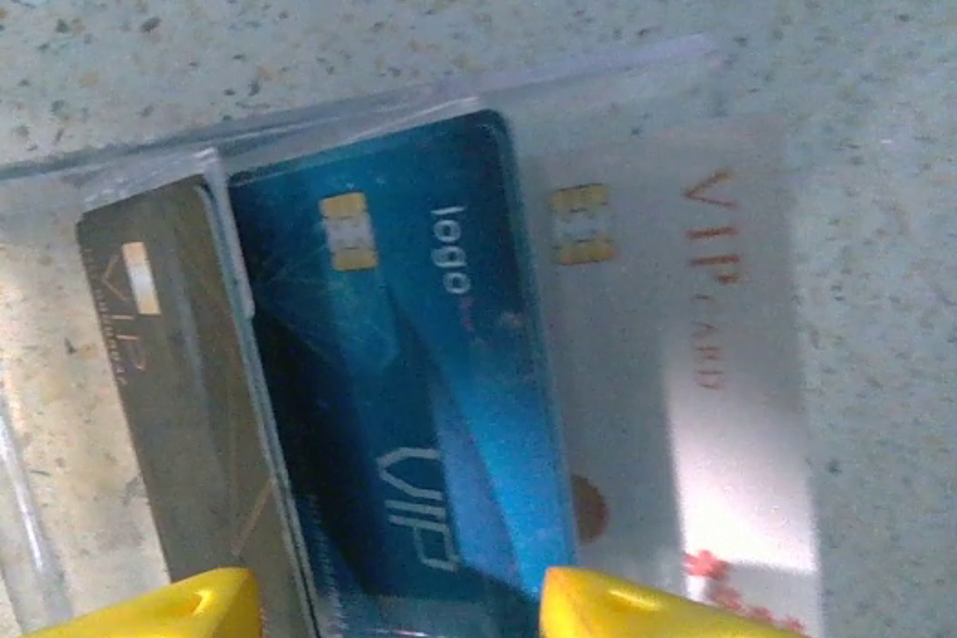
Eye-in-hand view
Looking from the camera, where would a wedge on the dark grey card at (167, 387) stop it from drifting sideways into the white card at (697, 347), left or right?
right

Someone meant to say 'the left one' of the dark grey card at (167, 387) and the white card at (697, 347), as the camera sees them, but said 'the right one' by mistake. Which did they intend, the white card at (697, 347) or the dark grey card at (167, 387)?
the dark grey card

